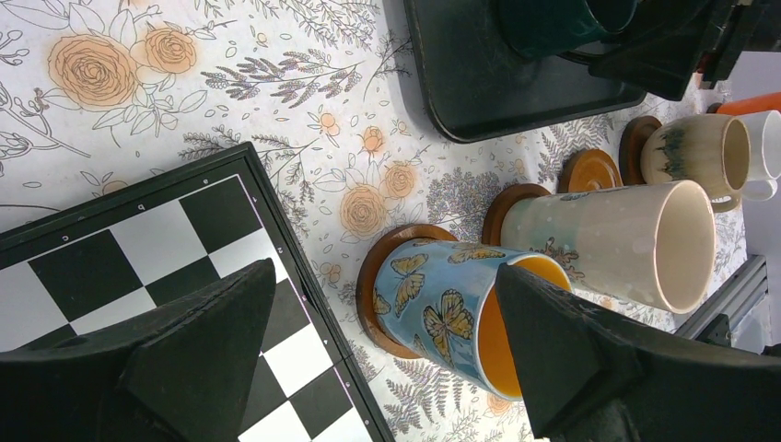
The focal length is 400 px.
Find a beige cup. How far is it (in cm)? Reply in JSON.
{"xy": [698, 147], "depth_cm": 42.5}
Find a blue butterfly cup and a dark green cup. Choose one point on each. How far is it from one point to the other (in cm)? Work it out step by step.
Blue butterfly cup: at (437, 312), depth ≈ 22.6 cm
Dark green cup: at (549, 27), depth ≈ 34.0 cm
Offset across the image ≈ 24.7 cm
Depth offset = 34.0 - 22.6 = 11.4 cm
Straight-line distance = sqrt(offset across the image^2 + depth offset^2) = sqrt(24.7^2 + 11.4^2) = 27.2 cm
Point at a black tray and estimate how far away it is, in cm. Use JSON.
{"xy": [495, 96], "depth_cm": 37.1}
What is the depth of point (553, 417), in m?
0.103
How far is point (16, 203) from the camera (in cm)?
19.9
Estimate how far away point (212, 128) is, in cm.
24.6
